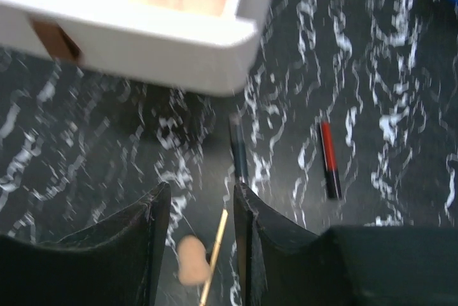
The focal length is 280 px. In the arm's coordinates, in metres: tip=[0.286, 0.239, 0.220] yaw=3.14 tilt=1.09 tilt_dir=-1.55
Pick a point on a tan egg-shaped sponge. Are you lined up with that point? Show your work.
Tan egg-shaped sponge: pixel (194, 269)
Where the gripper would land if it went straight down: (214, 205)
Gap right in the image ≈ -0.022 m
Gap up in the image ≈ -0.073 m
Image right, in the arm's axes = (cos(yaw), sin(yaw)) = (cos(3.14), sin(3.14)) = (-1.000, 0.002)
Image up, in the arm's axes = (-sin(yaw), cos(yaw)) = (-0.002, -1.000)
Move = gap right × image right + gap up × image up = -0.022 × (-1.000, 0.002) + (-0.073) × (-0.002, -1.000) = (0.022, 0.073) m
Target = tip + move = (0.286, 0.239) + (0.022, 0.073) = (0.308, 0.312) m
Distance to move = √(0.022² + 0.073²) = 0.076 m
Lined up (within 0.02 m)? 0.076 ≥ 0.02, so no
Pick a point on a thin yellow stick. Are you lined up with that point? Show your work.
Thin yellow stick: pixel (224, 211)
Where the gripper would land if it went straight down: (214, 205)
Gap right in the image ≈ 0.013 m
Gap up in the image ≈ -0.008 m
Image right, in the arm's axes = (cos(yaw), sin(yaw)) = (cos(3.14), sin(3.14)) = (-1.000, 0.002)
Image up, in the arm's axes = (-sin(yaw), cos(yaw)) = (-0.002, -1.000)
Move = gap right × image right + gap up × image up = 0.013 × (-1.000, 0.002) + (-0.008) × (-0.002, -1.000) = (-0.013, 0.008) m
Target = tip + move = (0.286, 0.239) + (-0.013, 0.008) = (0.273, 0.247) m
Distance to move = √((-0.013)² + 0.008²) = 0.015 m
Lined up (within 0.02 m)? 0.015 < 0.02, so yes
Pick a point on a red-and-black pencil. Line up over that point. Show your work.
Red-and-black pencil: pixel (333, 180)
Where the gripper would land if it went straight down: (214, 205)
Gap right in the image ≈ 0.154 m
Gap up in the image ≈ 0.030 m
Image right, in the arm's axes = (cos(yaw), sin(yaw)) = (cos(3.14), sin(3.14)) = (-1.000, 0.002)
Image up, in the arm's axes = (-sin(yaw), cos(yaw)) = (-0.002, -1.000)
Move = gap right × image right + gap up × image up = 0.154 × (-1.000, 0.002) + 0.030 × (-0.002, -1.000) = (-0.154, -0.030) m
Target = tip + move = (0.286, 0.239) + (-0.154, -0.030) = (0.132, 0.209) m
Distance to move = √((-0.154)² + (-0.030)²) = 0.157 m
Lined up already (within 0.02 m)? 0.157 ≥ 0.02, so no
